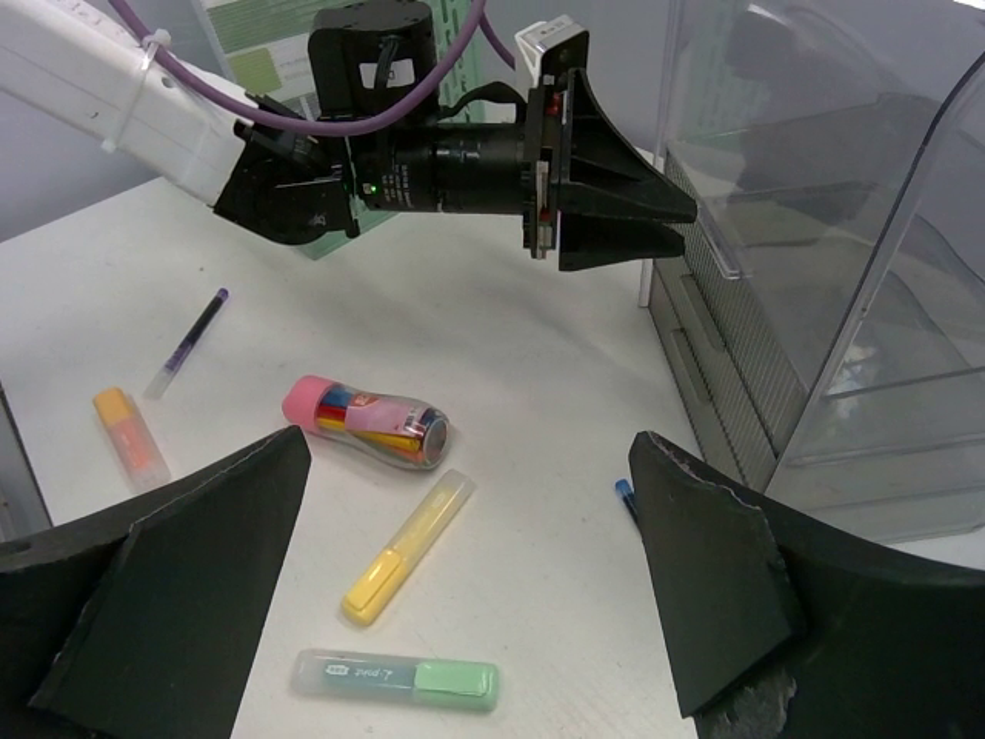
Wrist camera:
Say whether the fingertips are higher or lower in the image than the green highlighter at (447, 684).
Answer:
The fingertips are higher in the image.
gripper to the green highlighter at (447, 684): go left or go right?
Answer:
Left, I think.
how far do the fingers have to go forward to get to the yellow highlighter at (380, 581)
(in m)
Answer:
Around 0.056 m to go.
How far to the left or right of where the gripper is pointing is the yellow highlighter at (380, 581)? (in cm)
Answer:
6.3 cm to the left.
